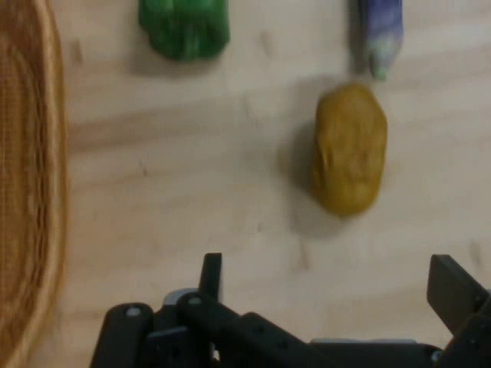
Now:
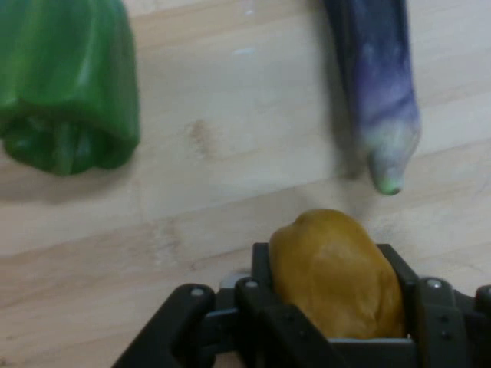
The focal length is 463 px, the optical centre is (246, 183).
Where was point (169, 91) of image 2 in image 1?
[244, 10]
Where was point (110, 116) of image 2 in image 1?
[220, 22]
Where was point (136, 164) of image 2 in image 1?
[223, 57]
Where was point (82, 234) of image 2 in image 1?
[191, 99]
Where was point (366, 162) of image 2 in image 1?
[368, 62]
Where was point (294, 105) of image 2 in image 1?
[326, 24]
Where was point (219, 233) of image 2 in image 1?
[274, 102]
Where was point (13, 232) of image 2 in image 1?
[148, 95]
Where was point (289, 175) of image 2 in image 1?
[320, 69]
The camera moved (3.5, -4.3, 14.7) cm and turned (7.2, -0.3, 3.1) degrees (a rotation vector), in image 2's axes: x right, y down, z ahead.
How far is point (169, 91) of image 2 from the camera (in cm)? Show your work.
In image 1: (244, 10)
Lens distortion: small
With the camera's turn undone = (244, 10) rotated by (-7.2, 0.3, -3.1) degrees = (239, 74)
Shift in x = 239 - 169 = 70 px
Pixels from centre = 239 - 246 = -7 px
Depth = (focal length * move right - pixels from centre * move ahead) / shift = (463 * 3.5 - (-7) * 14.7) / 70 = (1620.5 - (-102.9)) / 70 = 1723.4 / 70 = 24.6 cm
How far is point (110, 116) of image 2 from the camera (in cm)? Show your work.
In image 1: (220, 22)
Lens distortion: small
With the camera's turn undone = (220, 22) rotated by (-7.2, 0.3, -3.1) degrees = (216, 86)
Shift in x = 216 - 110 = 106 px
Pixels from centre = 216 - 246 = -30 px
Depth = (focal length * move right - pixels from centre * move ahead) / shift = (463 * 3.5 - (-30) * 14.7) / 106 = (1620.5 - (-441)) / 106 = 2061.5 / 106 = 19.4 cm
